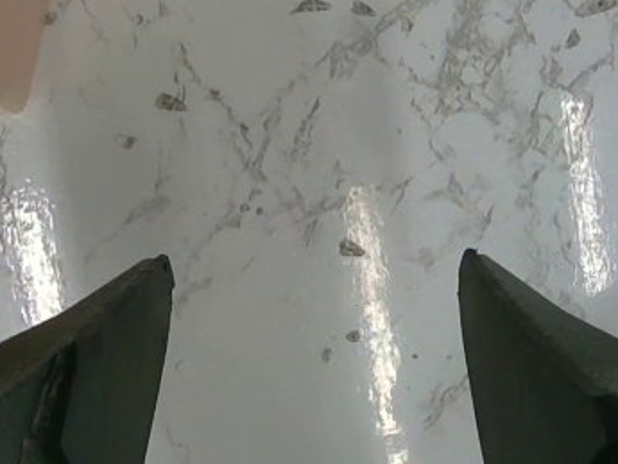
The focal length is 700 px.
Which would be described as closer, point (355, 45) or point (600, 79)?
point (355, 45)

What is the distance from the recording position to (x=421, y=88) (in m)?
0.27

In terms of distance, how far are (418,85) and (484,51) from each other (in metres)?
0.03

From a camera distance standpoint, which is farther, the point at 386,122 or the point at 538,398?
the point at 386,122

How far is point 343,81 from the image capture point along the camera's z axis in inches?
10.23

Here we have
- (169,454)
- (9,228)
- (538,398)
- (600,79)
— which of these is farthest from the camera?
(600,79)

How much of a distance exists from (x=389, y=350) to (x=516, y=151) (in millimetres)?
95

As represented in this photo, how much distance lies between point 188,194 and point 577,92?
16.4cm

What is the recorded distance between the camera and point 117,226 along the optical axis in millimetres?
245

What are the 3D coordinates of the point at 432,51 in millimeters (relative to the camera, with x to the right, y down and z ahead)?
(48, -70, 268)

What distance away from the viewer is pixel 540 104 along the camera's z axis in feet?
0.93

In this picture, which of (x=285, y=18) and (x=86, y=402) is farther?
(x=285, y=18)

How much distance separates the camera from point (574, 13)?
0.28m

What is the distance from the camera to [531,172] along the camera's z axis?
284 millimetres

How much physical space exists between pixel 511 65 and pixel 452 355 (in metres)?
0.12

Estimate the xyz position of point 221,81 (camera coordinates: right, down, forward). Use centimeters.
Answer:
(-3.1, -5.4, 24.8)

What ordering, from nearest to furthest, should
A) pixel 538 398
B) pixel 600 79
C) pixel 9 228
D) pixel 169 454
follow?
pixel 538 398 < pixel 9 228 < pixel 169 454 < pixel 600 79

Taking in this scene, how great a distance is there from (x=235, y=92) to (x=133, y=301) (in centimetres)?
14.4

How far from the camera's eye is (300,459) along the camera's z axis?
272 millimetres

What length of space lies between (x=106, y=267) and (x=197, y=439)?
0.07m

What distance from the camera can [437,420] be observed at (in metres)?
0.28

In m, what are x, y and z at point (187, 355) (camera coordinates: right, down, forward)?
(-0.044, 0.044, 0.256)

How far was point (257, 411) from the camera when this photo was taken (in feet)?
0.87
